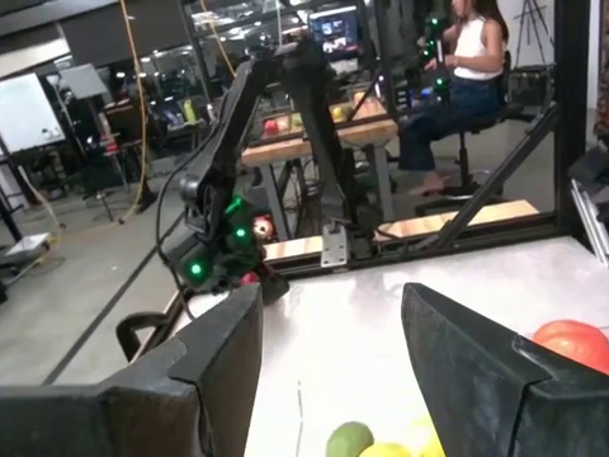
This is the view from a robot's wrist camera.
[request] Would you say the point at column 445, row 337 or the point at column 45, row 175 is farther from the camera?
[reply] the point at column 45, row 175
[request] Tell me which of the point at column 227, row 169 and the point at column 497, row 244 is more distant from the lens.
[reply] the point at column 497, row 244
[request] What depth does the camera see the point at column 52, row 179 at?
[reply] 483.7 cm
[request] What's the 3D distance the point at column 445, row 337 to the point at column 442, row 271?
[reply] 68.6 cm
[request] Which is at a greater distance from the camera, the point at column 34, row 29 or the point at column 442, row 271?
[reply] the point at column 34, row 29
